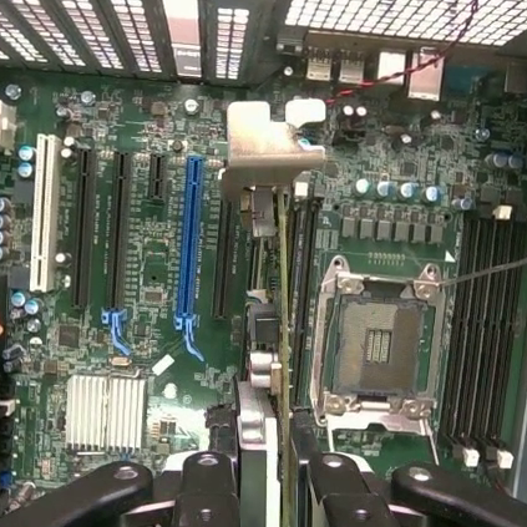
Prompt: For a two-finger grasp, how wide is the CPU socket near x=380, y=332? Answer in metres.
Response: roughly 0.078 metres

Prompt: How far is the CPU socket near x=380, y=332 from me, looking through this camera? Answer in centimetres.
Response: roughly 29.1 centimetres

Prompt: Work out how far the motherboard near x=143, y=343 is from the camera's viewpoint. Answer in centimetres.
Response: roughly 28.8 centimetres

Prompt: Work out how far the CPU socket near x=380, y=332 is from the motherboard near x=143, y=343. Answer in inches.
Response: roughly 5.5 inches

